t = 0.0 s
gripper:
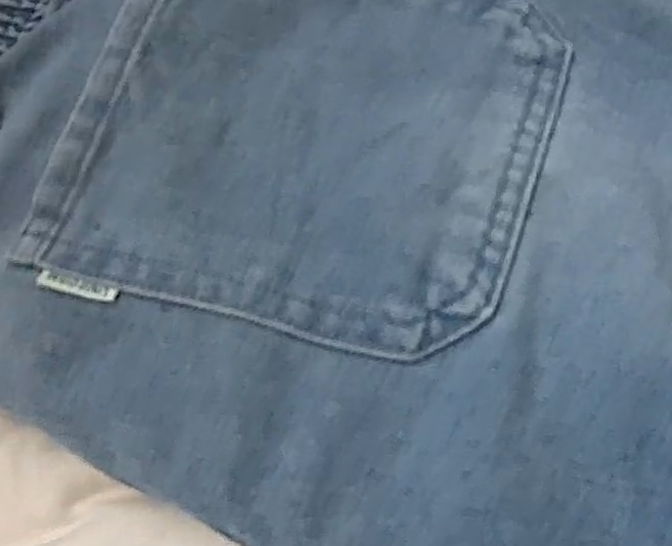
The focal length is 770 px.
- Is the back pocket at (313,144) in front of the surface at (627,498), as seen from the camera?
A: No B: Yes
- A
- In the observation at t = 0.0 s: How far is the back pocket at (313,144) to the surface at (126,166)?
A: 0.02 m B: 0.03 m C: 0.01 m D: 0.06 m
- D
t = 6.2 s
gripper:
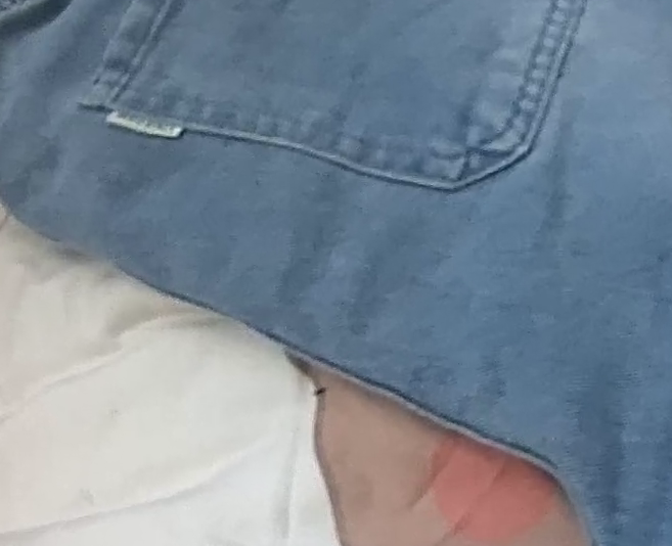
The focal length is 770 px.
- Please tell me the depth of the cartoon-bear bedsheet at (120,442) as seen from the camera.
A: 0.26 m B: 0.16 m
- A
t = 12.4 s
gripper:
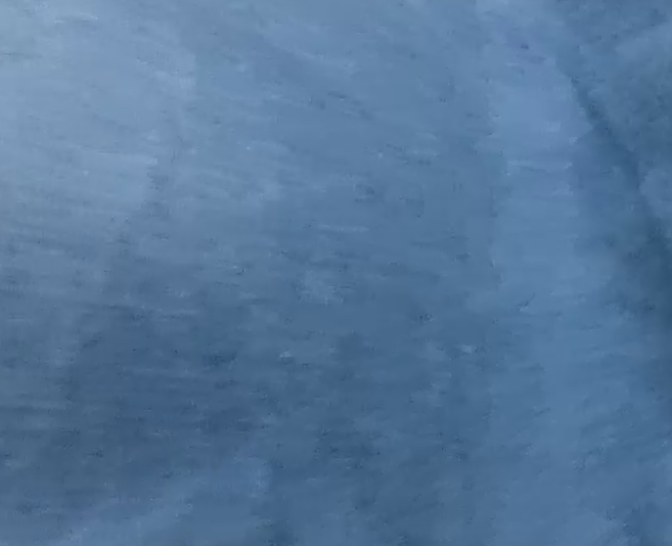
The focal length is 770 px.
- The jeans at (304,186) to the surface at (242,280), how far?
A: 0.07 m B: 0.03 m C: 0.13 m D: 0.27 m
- B
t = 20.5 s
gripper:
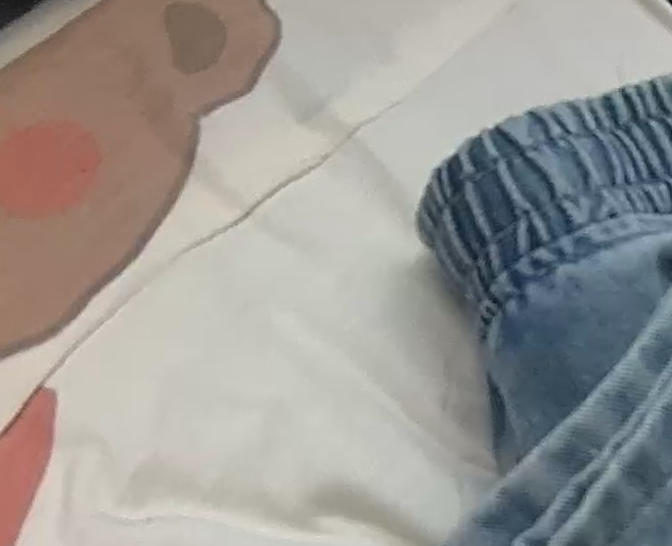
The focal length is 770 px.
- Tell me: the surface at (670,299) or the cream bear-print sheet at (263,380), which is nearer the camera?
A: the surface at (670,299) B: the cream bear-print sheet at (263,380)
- A
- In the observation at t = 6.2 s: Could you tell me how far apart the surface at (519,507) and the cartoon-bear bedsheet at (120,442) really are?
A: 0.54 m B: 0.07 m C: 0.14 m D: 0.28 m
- C
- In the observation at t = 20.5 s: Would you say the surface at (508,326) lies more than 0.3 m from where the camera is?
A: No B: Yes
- A
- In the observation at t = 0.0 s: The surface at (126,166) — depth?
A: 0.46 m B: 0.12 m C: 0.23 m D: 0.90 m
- C
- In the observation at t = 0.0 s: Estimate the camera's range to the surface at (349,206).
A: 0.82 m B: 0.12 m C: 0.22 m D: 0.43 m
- C
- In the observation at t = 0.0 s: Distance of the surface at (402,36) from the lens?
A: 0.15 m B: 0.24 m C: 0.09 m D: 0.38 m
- B
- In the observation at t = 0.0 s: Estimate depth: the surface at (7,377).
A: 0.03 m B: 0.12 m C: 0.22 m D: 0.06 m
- C
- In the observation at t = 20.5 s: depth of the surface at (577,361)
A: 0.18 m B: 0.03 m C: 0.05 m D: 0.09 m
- A
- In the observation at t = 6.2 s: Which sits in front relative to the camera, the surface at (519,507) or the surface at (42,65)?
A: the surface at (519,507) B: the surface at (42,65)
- A
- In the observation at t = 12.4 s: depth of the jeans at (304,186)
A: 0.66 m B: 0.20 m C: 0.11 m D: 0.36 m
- B
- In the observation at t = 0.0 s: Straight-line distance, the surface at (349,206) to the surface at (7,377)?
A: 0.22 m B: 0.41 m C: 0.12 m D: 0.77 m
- C
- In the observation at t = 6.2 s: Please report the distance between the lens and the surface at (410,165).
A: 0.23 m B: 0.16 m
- A
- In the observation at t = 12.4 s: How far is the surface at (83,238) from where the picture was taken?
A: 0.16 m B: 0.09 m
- A
